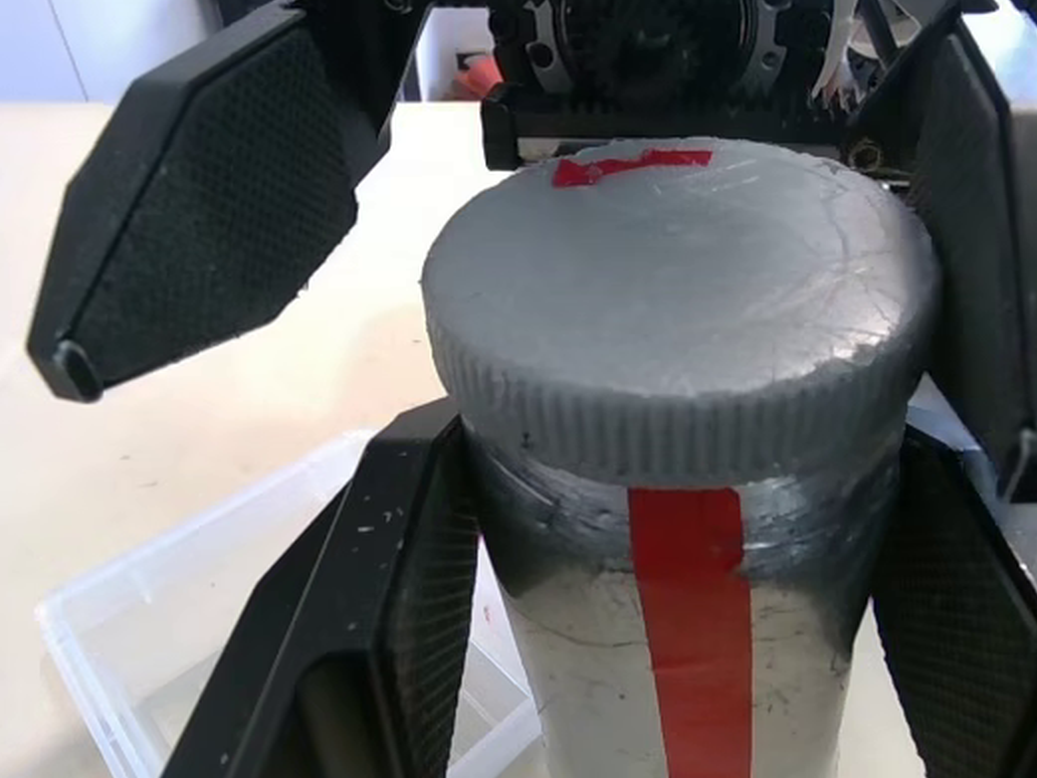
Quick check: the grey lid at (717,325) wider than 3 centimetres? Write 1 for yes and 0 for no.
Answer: 1
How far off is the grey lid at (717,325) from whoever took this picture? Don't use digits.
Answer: six centimetres
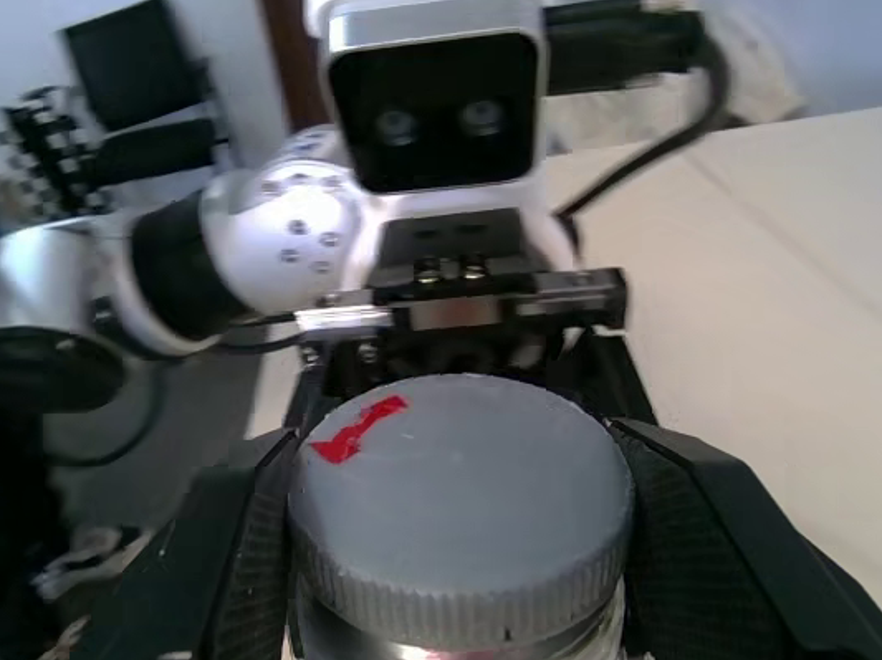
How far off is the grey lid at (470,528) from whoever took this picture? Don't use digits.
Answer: eight centimetres
